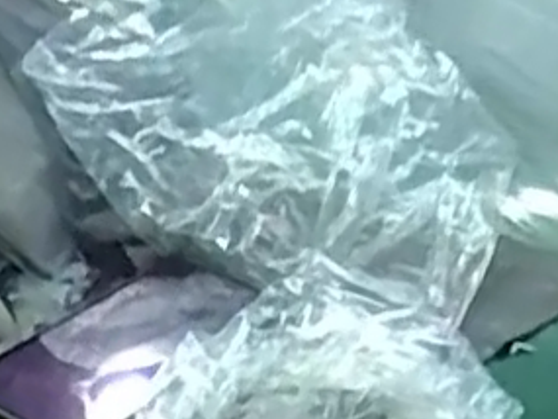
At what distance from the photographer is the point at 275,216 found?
2.011 feet

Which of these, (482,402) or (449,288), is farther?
(449,288)

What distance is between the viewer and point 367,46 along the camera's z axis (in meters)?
0.684

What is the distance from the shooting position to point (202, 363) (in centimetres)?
48.5

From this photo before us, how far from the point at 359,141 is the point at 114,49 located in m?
0.162

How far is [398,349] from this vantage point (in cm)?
47.5

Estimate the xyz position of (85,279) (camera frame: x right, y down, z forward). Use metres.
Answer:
(-0.100, 0.036, 0.608)

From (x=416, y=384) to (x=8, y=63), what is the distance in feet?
0.959

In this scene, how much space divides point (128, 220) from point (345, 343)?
16.9 centimetres

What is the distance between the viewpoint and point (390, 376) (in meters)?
0.473

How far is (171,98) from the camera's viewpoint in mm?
660

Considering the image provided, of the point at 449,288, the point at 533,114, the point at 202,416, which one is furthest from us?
the point at 533,114

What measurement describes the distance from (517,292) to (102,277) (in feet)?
0.707

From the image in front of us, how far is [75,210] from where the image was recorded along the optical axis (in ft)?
1.986

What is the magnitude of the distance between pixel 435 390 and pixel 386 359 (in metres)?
0.023

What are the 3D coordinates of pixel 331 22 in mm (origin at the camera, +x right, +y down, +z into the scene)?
(30, -105, 685)

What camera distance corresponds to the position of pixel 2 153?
60.5 cm

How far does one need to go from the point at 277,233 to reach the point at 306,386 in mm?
142

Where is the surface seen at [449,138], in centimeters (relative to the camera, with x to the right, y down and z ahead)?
(9.7, -4.1, 69.4)

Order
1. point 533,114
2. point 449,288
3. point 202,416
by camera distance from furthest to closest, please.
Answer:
1. point 533,114
2. point 449,288
3. point 202,416

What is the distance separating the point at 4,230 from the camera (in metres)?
0.607

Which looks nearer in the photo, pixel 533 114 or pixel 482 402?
pixel 482 402
